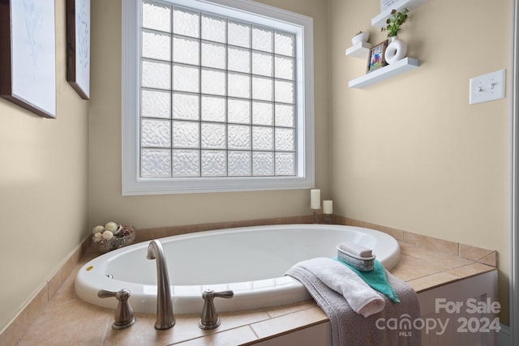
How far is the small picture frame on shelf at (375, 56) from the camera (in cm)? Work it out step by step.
Edges: (387, 40), (367, 72)
True size ≈ 25.2 cm
Size in the image = √((387 − 367)² + (72 − 40)²) = 38 px
Focal length ≈ 280 px
Distance = focal length × true size ÷ size in the image = 280 × 25.2 ÷ 38 = 185.7 cm
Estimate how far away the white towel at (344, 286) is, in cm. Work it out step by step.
Edges: (298, 262), (382, 310)
True size ≈ 32.5 cm
Size in the image = √((382 − 298)² + (310 − 262)²) = 97 px
Distance = focal length × true size ÷ size in the image = 280 × 32.5 ÷ 97 = 93.8 cm
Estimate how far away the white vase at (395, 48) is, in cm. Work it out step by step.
Edges: (395, 36), (395, 62)
True size ≈ 15.7 cm
Size in the image = 62 − 36 = 26 px
Distance = focal length × true size ÷ size in the image = 280 × 15.7 ÷ 26 = 169.1 cm
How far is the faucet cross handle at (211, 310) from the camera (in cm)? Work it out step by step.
Edges: (211, 290), (211, 329)
True size ≈ 11.6 cm
Size in the image = 329 − 290 = 39 px
Distance = focal length × true size ÷ size in the image = 280 × 11.6 ÷ 39 = 83.3 cm
